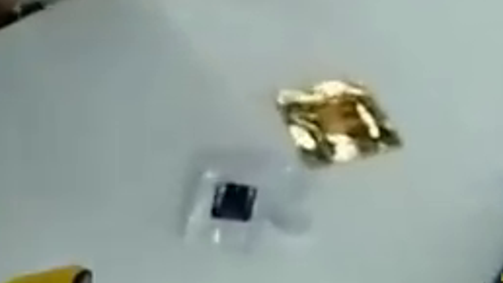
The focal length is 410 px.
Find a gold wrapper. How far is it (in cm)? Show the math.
Location: (338, 123)
Edges: (289, 131), (382, 111)
Apparent size = sqrt((382 - 289)^2 + (131 - 111)^2) = 95 px
Actual size ≈ 6.2 cm
Distance = focal length * actual size / apparent size = 410 * 6.2 / 95 = 26.8 cm
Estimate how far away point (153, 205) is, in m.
0.205
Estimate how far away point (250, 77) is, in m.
0.289
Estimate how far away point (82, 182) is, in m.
0.213
